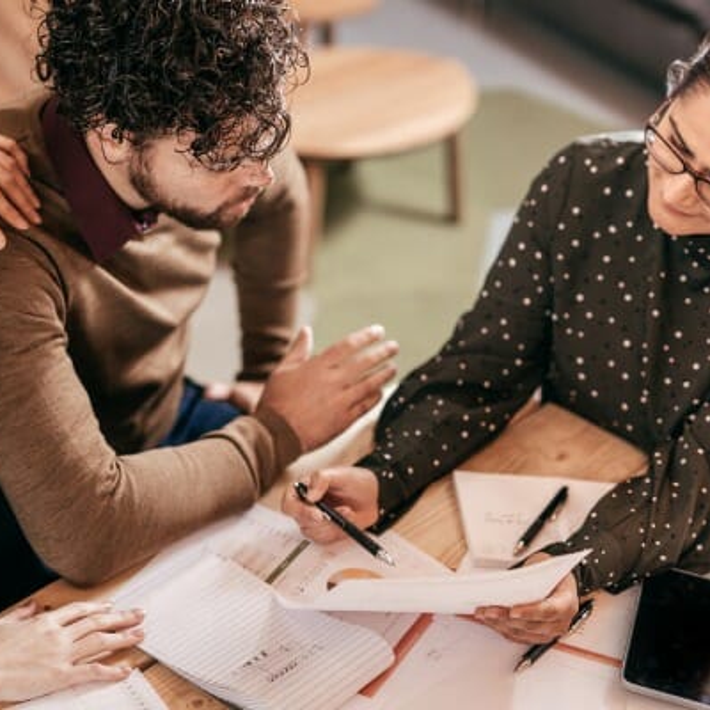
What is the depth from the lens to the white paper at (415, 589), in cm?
105.2
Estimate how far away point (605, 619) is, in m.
1.178
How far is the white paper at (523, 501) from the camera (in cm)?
131.5
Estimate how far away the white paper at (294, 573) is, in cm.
125.4
